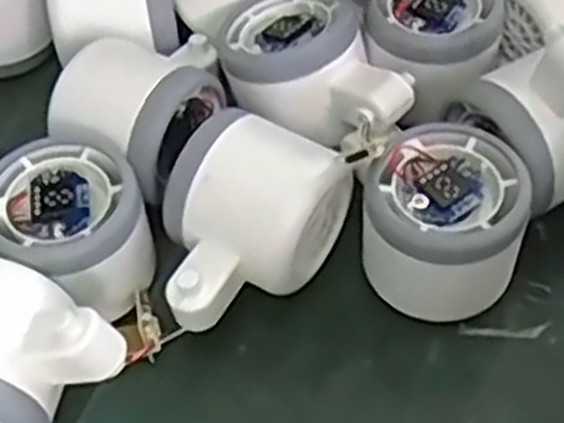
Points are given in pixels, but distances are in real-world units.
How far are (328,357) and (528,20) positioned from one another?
168 millimetres

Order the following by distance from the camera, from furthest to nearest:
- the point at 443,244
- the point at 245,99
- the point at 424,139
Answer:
the point at 245,99 → the point at 424,139 → the point at 443,244

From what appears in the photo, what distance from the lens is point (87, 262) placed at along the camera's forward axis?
0.319 metres

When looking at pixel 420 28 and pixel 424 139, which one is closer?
pixel 424 139

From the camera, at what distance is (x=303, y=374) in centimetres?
33.5

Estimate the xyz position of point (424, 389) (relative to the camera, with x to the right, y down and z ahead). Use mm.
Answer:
(52, 65, 325)

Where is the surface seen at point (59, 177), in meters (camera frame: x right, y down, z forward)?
(-0.083, -0.013, 0.334)

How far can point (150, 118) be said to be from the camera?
355mm

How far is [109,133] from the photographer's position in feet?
1.143

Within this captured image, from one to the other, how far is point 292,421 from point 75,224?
0.349ft

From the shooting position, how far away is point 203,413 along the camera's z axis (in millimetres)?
328

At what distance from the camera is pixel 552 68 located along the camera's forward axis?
1.070 ft

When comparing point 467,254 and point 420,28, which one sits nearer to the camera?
point 467,254

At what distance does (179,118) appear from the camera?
362 mm

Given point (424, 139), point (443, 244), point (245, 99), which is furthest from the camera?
point (245, 99)

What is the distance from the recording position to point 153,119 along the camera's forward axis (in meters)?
0.355

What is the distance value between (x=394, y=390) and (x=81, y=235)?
0.413 ft

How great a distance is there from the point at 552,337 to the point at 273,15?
0.572ft

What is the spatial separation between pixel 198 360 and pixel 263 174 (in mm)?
75

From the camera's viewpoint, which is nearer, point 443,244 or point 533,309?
point 443,244

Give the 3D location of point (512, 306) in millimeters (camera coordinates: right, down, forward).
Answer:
(89, 37, 347)

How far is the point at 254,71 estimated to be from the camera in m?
0.362

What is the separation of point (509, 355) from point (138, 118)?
16.8 centimetres
